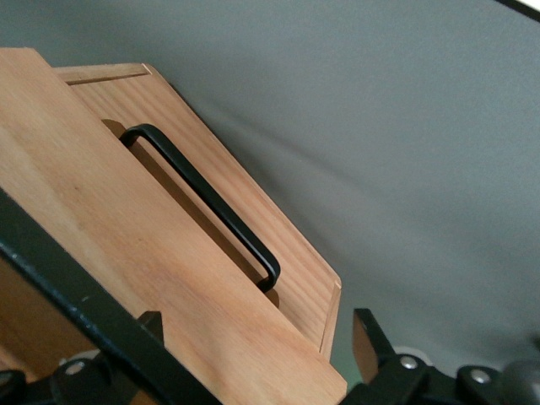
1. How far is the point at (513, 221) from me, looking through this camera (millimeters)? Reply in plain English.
Looking through the camera, the point at (513, 221) is about 319 millimeters away.
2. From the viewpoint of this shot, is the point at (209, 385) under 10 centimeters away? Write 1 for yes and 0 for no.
0
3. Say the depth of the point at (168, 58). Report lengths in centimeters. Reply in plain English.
The depth of the point at (168, 58) is 35.0 centimeters.
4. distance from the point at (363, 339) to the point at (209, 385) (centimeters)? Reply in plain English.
The segment joining the point at (363, 339) and the point at (209, 385) has a length of 8.8 centimeters.
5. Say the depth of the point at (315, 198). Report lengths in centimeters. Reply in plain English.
The z-distance from the camera to the point at (315, 198) is 37.1 centimeters.
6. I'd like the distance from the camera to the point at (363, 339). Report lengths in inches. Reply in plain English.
Measured from the camera, the point at (363, 339) is 4.7 inches away.
